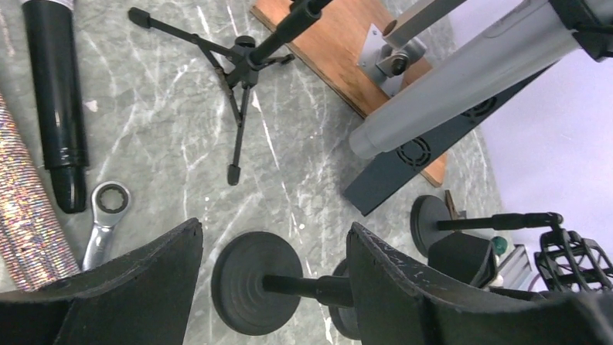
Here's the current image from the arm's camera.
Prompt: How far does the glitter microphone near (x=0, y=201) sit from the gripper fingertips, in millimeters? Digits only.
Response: 202

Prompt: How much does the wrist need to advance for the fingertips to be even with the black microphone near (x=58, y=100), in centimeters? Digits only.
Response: 13.3

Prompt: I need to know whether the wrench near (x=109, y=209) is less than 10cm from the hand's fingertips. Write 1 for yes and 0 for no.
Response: 0

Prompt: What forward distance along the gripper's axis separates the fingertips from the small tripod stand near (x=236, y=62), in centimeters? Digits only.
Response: 22.4

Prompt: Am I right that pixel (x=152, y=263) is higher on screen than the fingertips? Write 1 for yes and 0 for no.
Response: 0

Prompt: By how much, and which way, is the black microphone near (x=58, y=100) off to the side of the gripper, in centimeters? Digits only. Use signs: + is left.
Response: 17.5

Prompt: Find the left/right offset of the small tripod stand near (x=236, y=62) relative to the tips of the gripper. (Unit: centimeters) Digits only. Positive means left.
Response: 4.8

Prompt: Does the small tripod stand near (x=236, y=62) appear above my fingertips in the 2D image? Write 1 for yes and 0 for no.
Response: 1

